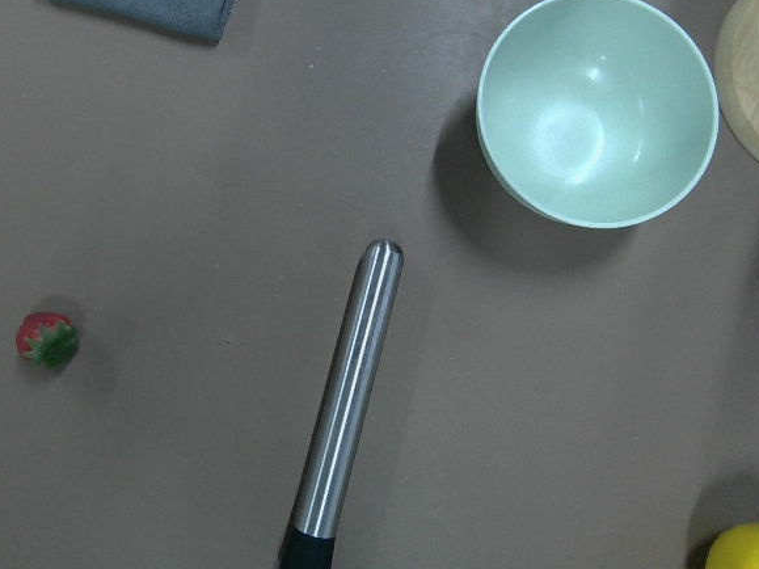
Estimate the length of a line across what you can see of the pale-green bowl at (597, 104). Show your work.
True span ≈ 13.1 cm
Edge pixels: (477, 109), (717, 109)
Span in pixels = 717 − 477 = 240 px
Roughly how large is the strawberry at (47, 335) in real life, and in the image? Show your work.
True span ≈ 3.0 cm
Edge pixels: (47, 312), (47, 365)
Span in pixels = 365 − 312 = 53 px
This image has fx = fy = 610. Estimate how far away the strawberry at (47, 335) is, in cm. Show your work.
Distance from the camera = focal length × true span ÷ span in pixels = 610 × 3.0 ÷ 53 = 34.5 cm
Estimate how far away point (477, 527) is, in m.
0.361
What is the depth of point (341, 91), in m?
0.386
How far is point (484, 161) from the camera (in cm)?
38.4
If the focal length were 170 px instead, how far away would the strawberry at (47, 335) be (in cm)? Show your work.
Distance from the camera = focal length × true span ÷ span in pixels = 170 × 3.0 ÷ 53 = 9.6 cm
